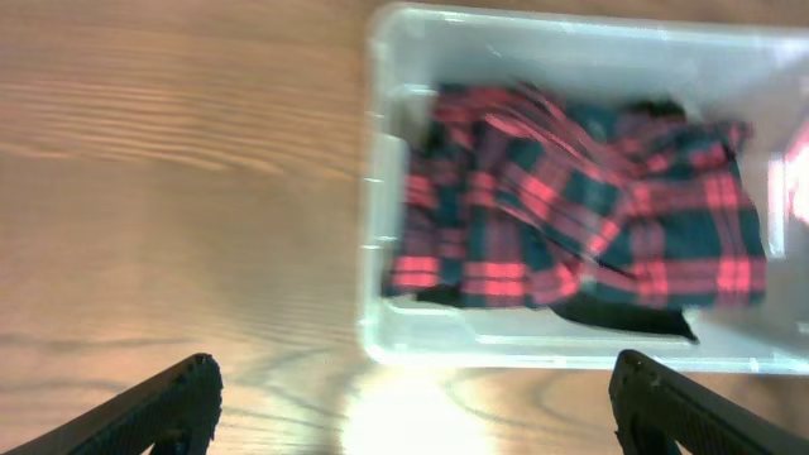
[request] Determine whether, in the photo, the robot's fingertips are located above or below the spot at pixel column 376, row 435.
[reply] The robot's fingertips appear above the spot at pixel column 376, row 435 in the photo.
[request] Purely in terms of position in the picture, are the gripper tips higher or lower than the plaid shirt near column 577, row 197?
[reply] In the picture, the gripper tips appear lower than the plaid shirt near column 577, row 197.
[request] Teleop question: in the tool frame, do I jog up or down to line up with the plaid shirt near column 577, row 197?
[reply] Move the gripper down.
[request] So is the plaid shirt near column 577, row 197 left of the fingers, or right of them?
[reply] It's right for the plaid shirt near column 577, row 197.
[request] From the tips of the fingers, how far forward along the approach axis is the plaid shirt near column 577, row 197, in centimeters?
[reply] Around 25.9 centimeters to go.
